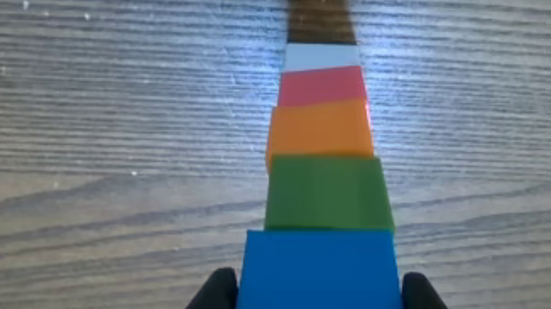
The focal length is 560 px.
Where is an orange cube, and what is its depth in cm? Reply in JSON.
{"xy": [323, 129], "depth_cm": 13.5}
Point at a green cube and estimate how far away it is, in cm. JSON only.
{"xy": [327, 188], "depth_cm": 11.6}
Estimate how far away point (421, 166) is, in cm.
22.4
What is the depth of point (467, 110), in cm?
21.3
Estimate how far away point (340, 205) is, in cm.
11.1
